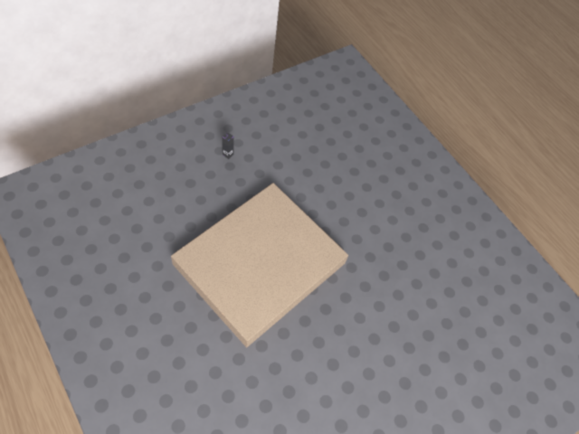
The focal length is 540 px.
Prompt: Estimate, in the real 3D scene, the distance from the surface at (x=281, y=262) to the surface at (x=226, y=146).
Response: 28.0 cm.

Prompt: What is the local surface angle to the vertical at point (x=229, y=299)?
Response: 90°.

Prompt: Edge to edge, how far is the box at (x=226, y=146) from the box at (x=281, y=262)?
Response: 12.0 cm.

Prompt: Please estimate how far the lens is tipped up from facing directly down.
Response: 31°.

